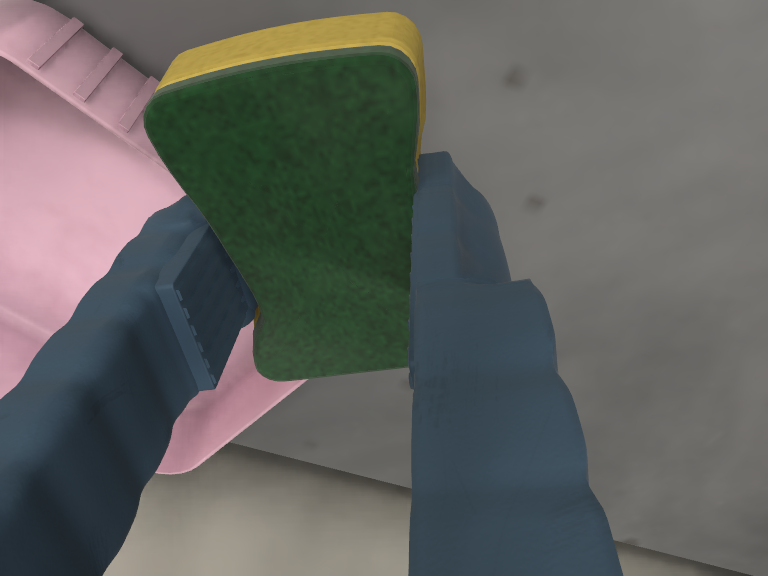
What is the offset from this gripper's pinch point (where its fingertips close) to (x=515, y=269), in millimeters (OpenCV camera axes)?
(48, 12, 113)

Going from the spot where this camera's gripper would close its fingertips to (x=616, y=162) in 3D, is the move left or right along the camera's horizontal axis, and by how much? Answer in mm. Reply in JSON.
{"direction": "right", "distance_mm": 82}

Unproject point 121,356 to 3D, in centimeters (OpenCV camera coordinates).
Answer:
(-5.2, 1.4, 13.5)

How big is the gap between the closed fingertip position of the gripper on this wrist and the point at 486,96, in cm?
8.5

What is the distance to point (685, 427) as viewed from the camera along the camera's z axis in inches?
14.74

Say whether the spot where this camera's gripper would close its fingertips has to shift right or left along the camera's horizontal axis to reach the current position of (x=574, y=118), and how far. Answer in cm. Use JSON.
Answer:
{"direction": "right", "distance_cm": 6.2}

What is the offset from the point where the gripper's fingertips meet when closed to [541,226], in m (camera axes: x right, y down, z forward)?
(0.057, -0.006, 0.099)

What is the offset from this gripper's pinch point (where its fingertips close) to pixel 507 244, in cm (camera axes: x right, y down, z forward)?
(4.3, 0.2, 10.5)

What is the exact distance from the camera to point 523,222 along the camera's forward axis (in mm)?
290

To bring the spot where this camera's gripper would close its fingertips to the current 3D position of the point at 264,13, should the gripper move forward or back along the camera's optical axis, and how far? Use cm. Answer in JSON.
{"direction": "forward", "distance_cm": 4.3}

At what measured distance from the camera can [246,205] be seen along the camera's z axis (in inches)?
6.60

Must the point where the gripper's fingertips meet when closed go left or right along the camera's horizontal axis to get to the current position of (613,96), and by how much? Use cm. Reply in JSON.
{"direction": "right", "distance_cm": 7.5}

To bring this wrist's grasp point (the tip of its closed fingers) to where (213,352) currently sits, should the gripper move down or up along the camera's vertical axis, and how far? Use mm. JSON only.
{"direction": "down", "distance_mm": 36}

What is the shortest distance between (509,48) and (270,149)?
0.402 ft

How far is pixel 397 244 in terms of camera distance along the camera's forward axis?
6.80 inches

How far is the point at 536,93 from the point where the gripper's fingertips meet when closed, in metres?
0.092

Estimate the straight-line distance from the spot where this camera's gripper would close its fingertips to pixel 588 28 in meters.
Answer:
0.104

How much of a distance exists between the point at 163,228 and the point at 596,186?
0.179 metres

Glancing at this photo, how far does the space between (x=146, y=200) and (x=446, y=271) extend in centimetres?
19.2

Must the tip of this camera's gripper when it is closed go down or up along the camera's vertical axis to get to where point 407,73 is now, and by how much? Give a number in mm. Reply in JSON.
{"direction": "up", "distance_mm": 25}
